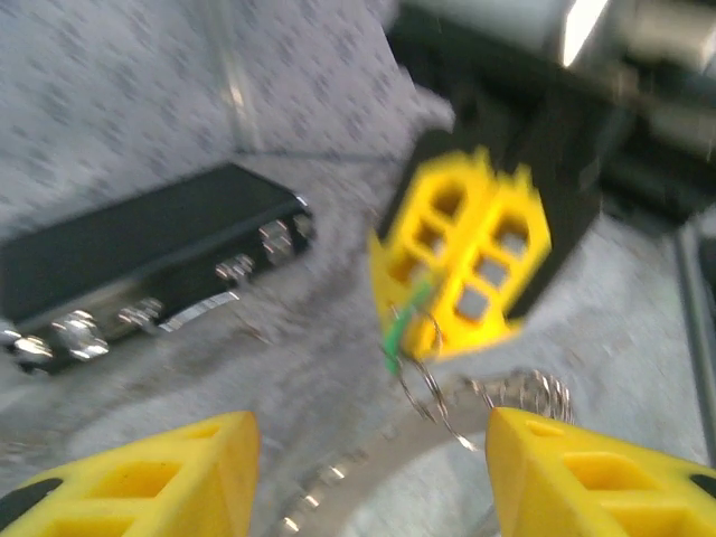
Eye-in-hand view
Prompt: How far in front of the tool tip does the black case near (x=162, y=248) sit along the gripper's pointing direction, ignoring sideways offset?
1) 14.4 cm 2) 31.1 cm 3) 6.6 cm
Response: 2)

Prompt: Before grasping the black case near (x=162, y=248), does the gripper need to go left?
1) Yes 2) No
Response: 1)

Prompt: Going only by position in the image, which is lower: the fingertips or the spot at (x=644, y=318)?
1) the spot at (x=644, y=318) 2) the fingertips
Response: 2)

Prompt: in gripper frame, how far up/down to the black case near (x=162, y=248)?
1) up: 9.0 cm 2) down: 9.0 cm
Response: 2)

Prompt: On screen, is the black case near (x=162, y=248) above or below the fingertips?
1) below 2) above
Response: 2)

